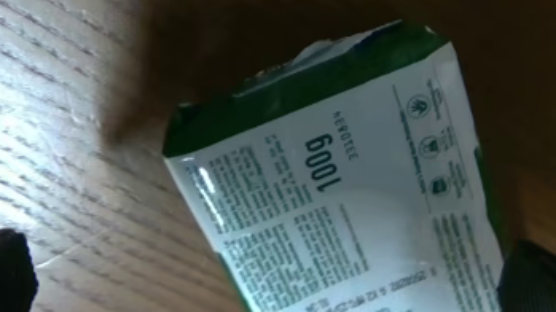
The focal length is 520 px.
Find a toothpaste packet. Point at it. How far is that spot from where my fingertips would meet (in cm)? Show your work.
Where the fingertips would meet: pixel (257, 279), depth ≈ 9.5 cm
Toothpaste packet: pixel (324, 161), depth ≈ 9.7 cm
Forward = object depth − fingertip depth = 9.7 − 9.5 = 0.2 cm
Right of the fingertips ≈ 1.3 cm
Down from the fingertips ≈ -2.1 cm
Distance = √(forward² + right² + down²) = √(0.2² + 1.3² + (-2.1)²) = 2.5 cm
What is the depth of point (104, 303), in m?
0.135
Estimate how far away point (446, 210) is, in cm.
10.3
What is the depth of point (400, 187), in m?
0.100
